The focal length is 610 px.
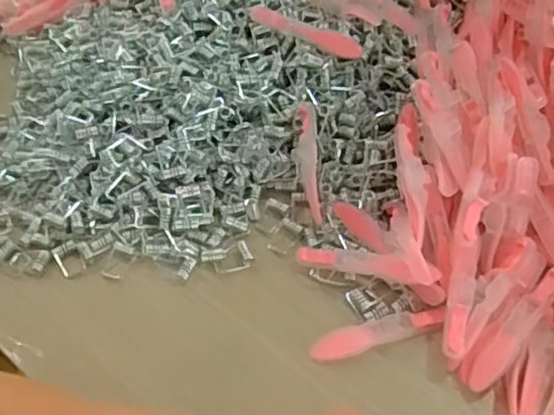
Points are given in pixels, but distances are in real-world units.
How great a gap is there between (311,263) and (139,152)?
0.426 feet

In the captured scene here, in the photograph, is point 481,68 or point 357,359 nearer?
point 357,359

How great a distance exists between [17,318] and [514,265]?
0.905ft

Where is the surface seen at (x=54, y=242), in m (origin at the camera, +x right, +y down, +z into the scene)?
(-0.135, 0.021, 0.370)

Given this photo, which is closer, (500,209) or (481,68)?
(500,209)

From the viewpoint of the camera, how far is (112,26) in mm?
456

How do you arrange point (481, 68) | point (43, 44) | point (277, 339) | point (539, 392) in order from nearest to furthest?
point (539, 392) → point (277, 339) → point (481, 68) → point (43, 44)

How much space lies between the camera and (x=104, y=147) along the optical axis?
388 millimetres

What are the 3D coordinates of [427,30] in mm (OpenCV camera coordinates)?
(100, -118, 406)

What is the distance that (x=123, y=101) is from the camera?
0.403 meters

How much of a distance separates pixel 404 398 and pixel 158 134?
21.5 centimetres

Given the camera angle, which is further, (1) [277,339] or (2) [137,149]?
(2) [137,149]

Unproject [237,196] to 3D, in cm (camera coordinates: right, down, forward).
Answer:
(-2.4, -0.7, 38.0)

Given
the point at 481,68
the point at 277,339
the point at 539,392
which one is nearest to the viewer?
the point at 539,392

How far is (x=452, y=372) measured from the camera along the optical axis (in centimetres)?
31.2

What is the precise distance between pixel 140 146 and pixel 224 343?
0.448ft

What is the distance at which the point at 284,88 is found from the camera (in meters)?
0.402

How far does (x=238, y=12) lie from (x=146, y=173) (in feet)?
0.440

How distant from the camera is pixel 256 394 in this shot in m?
0.317

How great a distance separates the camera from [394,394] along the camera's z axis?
31.1 centimetres

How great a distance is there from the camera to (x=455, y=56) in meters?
0.390

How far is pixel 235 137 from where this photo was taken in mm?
387

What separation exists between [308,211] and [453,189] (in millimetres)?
90
